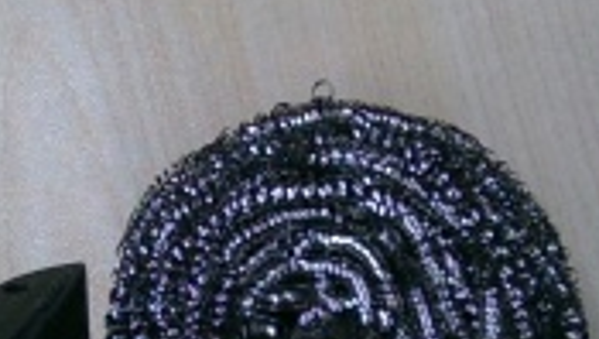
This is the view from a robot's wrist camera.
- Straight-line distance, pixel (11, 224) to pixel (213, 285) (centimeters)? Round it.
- About 6 cm
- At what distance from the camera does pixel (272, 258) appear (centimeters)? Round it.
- About 8 cm
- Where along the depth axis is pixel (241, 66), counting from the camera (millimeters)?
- About 130 mm
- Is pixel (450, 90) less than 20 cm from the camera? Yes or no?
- Yes
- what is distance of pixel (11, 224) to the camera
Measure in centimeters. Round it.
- About 13 cm
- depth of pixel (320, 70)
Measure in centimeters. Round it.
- About 13 cm
